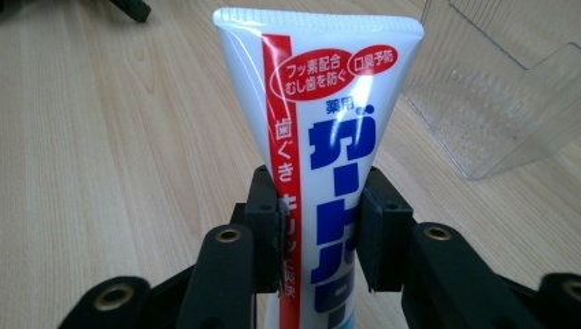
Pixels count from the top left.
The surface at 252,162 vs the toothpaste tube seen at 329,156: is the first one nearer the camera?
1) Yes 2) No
2
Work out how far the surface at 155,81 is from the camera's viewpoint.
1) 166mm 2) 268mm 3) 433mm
2
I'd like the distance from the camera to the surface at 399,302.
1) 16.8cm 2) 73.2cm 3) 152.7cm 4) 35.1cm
1
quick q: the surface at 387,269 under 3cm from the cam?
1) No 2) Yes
1
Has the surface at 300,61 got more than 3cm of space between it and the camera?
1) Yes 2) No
1
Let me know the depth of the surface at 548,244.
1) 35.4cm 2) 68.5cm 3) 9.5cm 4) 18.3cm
4
